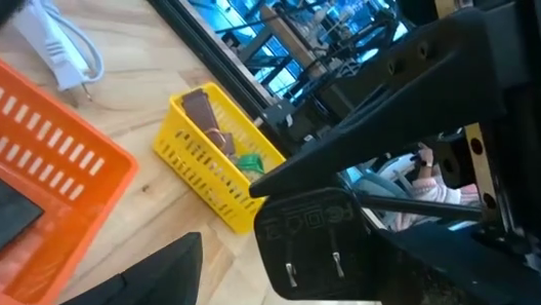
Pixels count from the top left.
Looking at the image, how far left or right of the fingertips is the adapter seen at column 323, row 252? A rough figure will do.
Right: 1 cm.

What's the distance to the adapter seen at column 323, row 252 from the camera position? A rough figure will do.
~10 cm.

